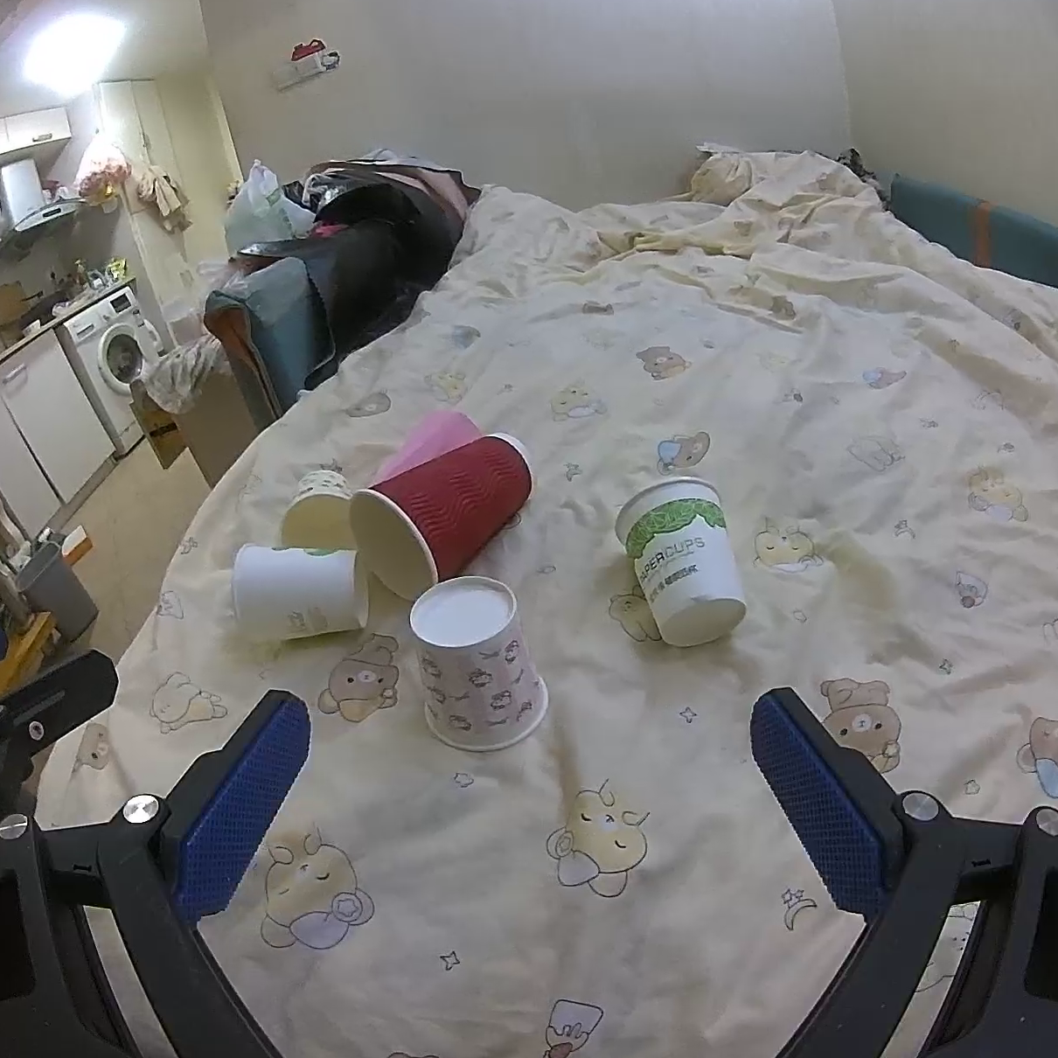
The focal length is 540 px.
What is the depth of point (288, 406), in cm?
65.4
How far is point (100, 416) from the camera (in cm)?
202.4
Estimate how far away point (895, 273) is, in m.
0.634
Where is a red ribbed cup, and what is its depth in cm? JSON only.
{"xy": [417, 525], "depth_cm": 32.6}
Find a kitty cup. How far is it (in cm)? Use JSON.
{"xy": [485, 692], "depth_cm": 25.6}
